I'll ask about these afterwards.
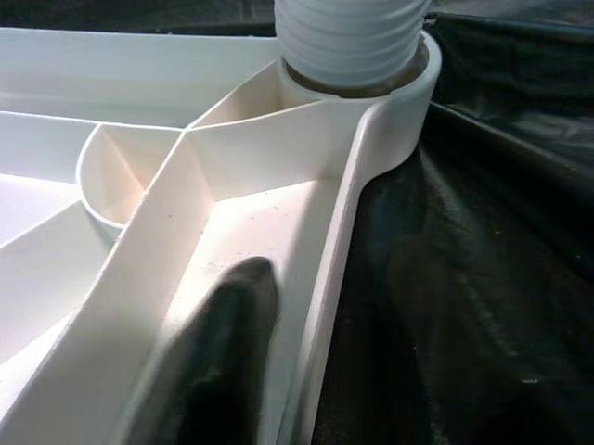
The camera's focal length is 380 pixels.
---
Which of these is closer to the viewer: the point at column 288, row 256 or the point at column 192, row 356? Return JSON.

{"answer": "point at column 192, row 356"}

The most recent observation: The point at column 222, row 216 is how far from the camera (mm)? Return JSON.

{"answer_mm": 151}

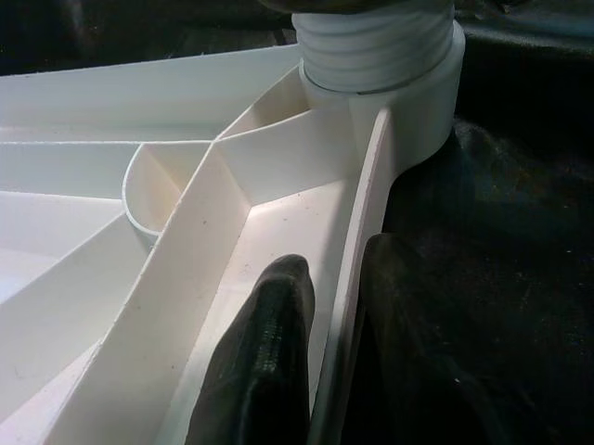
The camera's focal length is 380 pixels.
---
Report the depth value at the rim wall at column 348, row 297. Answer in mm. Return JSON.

{"answer_mm": 82}

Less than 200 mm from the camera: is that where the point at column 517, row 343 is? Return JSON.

{"answer": true}

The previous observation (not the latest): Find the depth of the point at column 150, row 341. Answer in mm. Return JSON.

{"answer_mm": 117}

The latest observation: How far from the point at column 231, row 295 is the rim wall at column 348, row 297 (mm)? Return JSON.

{"answer_mm": 72}

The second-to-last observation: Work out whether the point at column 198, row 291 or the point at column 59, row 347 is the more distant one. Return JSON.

{"answer": "point at column 198, row 291"}

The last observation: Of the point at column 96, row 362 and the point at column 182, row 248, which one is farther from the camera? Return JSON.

{"answer": "point at column 182, row 248"}

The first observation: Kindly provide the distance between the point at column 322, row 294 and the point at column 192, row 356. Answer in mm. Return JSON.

{"answer_mm": 25}

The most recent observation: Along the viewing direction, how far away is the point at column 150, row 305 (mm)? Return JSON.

{"answer_mm": 111}

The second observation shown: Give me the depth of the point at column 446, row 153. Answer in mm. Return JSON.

{"answer_mm": 137}

